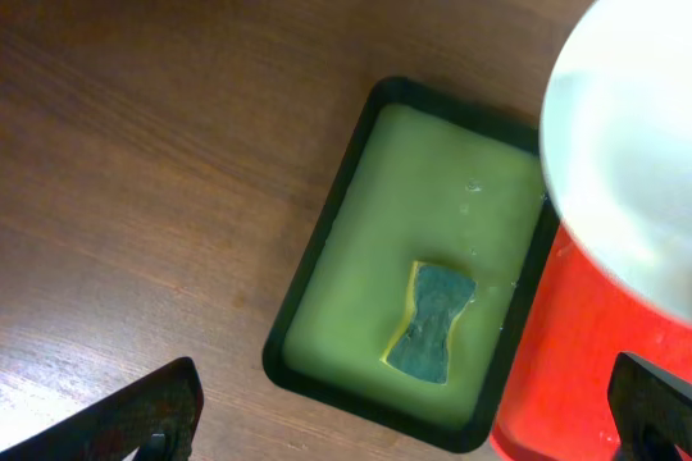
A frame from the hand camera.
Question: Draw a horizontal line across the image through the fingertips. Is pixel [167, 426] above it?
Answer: no

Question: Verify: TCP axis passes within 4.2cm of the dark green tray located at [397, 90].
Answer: yes

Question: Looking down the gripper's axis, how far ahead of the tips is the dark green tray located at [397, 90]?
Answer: 31.3cm

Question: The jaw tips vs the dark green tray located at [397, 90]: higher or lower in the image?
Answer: lower

